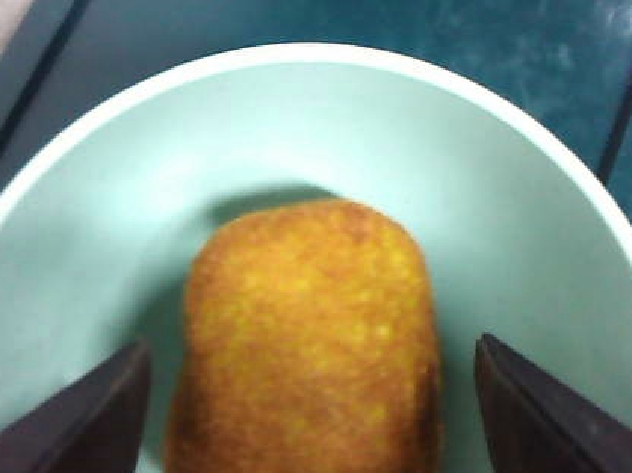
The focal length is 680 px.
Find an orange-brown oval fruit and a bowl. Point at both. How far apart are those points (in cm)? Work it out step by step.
Orange-brown oval fruit: at (309, 375), depth ≈ 11.9 cm
Bowl: at (548, 253), depth ≈ 12.9 cm
Gap across the image ≈ 4.9 cm
Depth gap = 12.9 - 11.9 = 1.0 cm
Total distance = √(gap across the image² + depth gap²) = √(4.9² + 1.0²) = 5.0 cm
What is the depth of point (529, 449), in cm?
9.8
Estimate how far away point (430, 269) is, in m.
0.156
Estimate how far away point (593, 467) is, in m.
0.081
